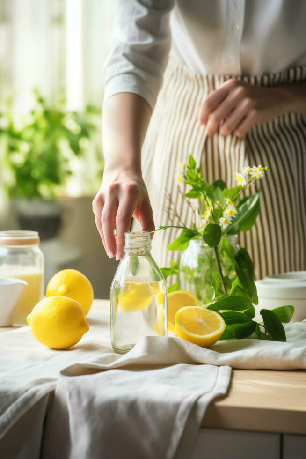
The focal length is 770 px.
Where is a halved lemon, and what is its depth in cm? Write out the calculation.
Location: (199, 325)
Opposite edges: (175, 318), (222, 333)
Apparent size = sqrt((222 - 175)^2 + (333 - 318)^2) = 49 px
Actual size: about 6.1 cm
Distance = focal length * actual size / apparent size = 770 * 6.1 / 49 = 95.9 cm
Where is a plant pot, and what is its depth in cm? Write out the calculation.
Location: (39, 216)
Opposite edges: (13, 204), (60, 225)
Apparent size = sqrt((60 - 13)^2 + (225 - 204)^2) = 51 px
Actual size: about 17.0 cm
Distance = focal length * actual size / apparent size = 770 * 17.0 / 51 = 256.7 cm
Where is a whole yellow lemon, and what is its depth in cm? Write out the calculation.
Location: (58, 322)
Opposite edges: (26, 317), (89, 327)
Apparent size = sqrt((89 - 26)^2 + (327 - 317)^2) = 64 px
Actual size: about 7.9 cm
Distance = focal length * actual size / apparent size = 770 * 7.9 / 64 = 95.0 cm
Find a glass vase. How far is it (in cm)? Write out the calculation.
Location: (203, 268)
Opposite edges: (188, 291), (228, 236)
Apparent size = sqrt((228 - 188)^2 + (291 - 236)^2) = 68 px
Actual size: about 9.8 cm
Distance = focal length * actual size / apparent size = 770 * 9.8 / 68 = 111.0 cm
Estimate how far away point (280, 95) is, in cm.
136.0
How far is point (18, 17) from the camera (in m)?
2.70
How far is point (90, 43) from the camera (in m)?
2.64
